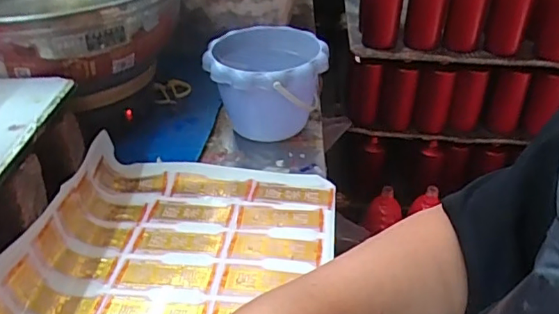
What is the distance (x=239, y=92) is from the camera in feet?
2.045

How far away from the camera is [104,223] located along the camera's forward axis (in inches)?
21.76

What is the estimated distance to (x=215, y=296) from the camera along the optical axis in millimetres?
469

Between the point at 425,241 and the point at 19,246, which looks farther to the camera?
the point at 19,246

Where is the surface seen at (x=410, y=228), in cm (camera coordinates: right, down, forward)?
(8.8, 4.8, 34.8)

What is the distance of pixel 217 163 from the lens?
64.3 centimetres

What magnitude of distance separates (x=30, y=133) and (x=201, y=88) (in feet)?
1.085

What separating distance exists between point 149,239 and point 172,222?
0.033 metres

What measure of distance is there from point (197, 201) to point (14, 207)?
199 millimetres

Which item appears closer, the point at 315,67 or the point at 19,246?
the point at 19,246

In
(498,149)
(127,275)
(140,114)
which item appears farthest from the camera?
(498,149)

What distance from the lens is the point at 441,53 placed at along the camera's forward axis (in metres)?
1.255

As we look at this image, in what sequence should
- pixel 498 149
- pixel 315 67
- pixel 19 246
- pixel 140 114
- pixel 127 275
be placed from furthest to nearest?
pixel 498 149 → pixel 140 114 → pixel 315 67 → pixel 127 275 → pixel 19 246

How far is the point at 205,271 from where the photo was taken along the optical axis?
494mm

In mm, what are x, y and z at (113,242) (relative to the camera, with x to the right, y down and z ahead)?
(-169, 87, 530)

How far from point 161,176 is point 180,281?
17.1cm

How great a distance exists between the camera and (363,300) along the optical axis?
0.287 meters

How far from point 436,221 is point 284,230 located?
217 millimetres

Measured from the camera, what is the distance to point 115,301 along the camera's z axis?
46.5 centimetres

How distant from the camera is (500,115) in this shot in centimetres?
135.5

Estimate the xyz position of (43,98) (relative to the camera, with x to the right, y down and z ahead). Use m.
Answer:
(-0.227, -0.057, 0.501)

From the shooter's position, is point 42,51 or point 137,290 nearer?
point 137,290

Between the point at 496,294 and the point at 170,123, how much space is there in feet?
1.674
